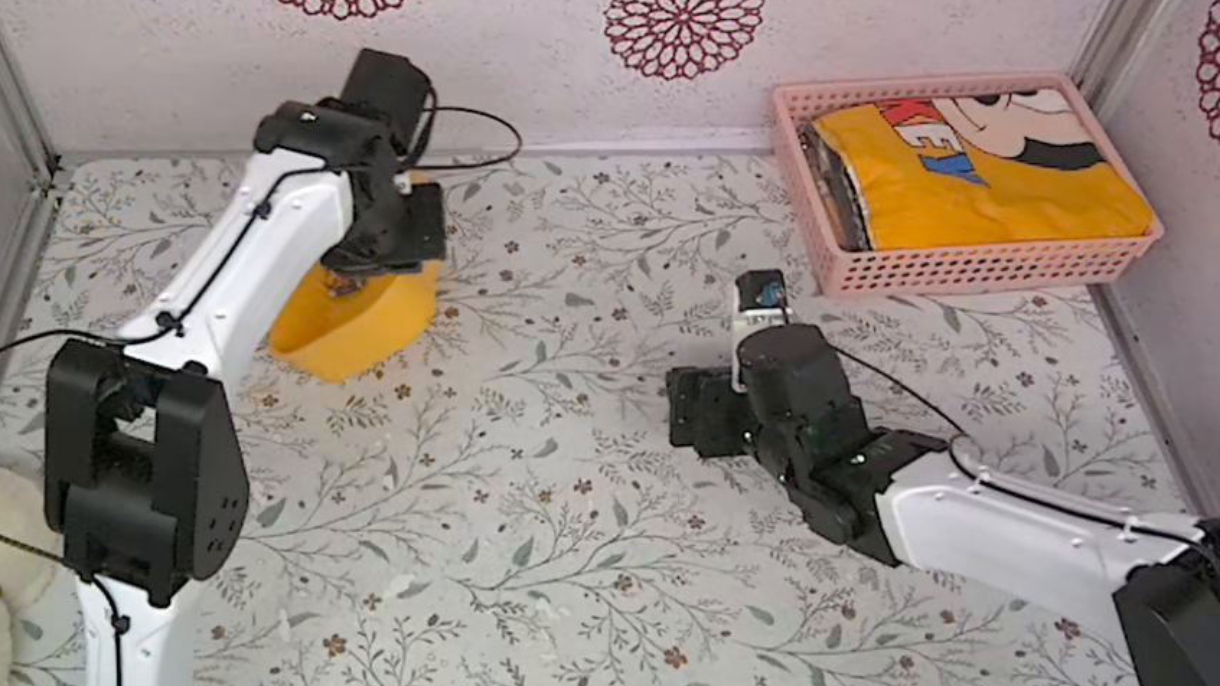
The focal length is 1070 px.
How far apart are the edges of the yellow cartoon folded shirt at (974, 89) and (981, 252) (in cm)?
21.6
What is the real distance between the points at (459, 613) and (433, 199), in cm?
34.8
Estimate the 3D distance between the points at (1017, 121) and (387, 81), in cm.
77.1
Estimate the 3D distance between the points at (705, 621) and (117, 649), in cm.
49.6
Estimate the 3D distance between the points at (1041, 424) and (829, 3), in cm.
47.6
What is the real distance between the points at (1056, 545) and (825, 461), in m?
0.187
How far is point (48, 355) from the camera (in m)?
1.074
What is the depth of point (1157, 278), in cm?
108.9
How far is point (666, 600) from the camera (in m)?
0.910
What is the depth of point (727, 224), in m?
1.187
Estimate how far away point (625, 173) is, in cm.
123.3
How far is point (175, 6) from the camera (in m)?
1.124
